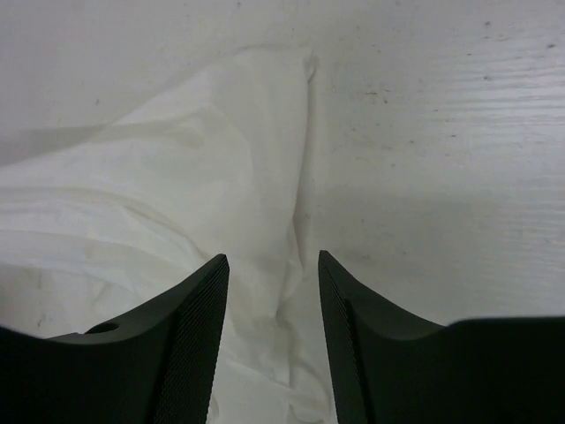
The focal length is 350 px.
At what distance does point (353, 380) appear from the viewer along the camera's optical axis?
77 mm

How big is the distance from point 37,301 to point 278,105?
338 millimetres

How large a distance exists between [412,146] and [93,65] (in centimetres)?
26.0

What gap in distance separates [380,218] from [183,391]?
0.13 m

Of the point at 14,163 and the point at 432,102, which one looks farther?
the point at 14,163

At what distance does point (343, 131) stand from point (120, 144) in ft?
0.60

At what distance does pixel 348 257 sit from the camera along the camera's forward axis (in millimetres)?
197

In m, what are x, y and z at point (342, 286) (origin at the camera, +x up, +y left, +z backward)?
(-0.021, -0.018, -0.104)

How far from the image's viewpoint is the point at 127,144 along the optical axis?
270 millimetres

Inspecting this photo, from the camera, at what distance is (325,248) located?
0.664 feet

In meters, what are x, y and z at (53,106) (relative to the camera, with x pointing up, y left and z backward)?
(0.098, 0.209, -0.311)

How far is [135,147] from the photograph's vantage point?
267 millimetres

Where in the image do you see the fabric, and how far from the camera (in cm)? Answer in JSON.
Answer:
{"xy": [177, 195], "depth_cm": 25.1}

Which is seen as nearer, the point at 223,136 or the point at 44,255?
the point at 223,136

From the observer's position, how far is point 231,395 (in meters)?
0.25

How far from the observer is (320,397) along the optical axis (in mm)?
215

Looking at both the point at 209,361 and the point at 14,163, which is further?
the point at 14,163

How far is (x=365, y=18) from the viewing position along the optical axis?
0.583ft
